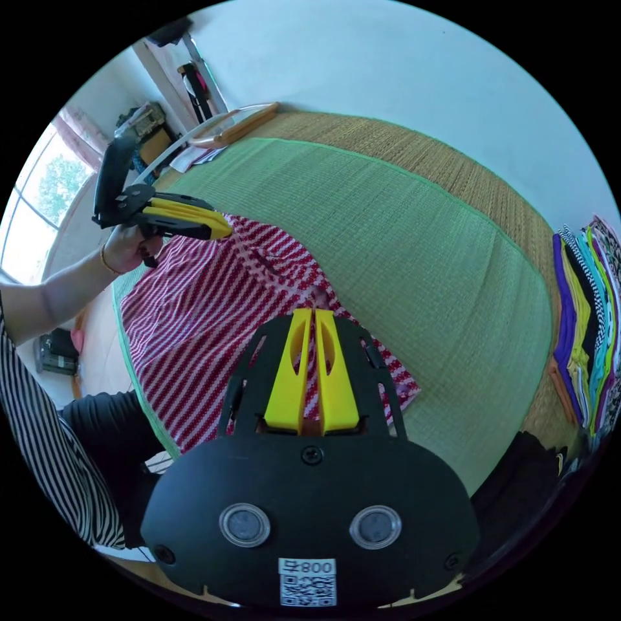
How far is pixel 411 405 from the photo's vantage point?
0.697 feet

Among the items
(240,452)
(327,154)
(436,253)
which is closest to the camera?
(240,452)

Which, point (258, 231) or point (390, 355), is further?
point (258, 231)

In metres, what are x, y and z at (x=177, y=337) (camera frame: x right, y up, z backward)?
(-0.255, -0.045, -0.286)

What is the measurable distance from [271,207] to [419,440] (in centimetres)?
51.5

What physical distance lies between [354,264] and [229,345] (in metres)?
0.242

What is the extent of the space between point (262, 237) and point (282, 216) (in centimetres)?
7.1

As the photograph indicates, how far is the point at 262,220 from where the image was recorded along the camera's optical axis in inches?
13.85

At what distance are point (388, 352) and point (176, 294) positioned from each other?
0.425m

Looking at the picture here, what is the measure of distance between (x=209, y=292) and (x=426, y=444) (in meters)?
0.445

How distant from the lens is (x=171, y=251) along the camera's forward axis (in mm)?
371

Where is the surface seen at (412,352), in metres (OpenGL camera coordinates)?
(0.145, -0.056, -0.233)

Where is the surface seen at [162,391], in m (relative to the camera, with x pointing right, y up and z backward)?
(-0.280, -0.144, -0.251)

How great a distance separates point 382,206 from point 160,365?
0.530 meters

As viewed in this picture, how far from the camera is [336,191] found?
13.33 inches

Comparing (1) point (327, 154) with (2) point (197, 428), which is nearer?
(2) point (197, 428)

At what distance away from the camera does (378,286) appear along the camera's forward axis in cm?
27.1

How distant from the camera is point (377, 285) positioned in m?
0.272

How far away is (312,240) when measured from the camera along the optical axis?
1.035 ft

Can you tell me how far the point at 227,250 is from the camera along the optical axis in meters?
0.321

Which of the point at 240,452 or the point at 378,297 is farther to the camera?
the point at 378,297

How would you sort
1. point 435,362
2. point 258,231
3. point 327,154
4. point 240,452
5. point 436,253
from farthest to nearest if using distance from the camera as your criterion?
point 327,154, point 258,231, point 436,253, point 435,362, point 240,452

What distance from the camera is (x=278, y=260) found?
301 millimetres
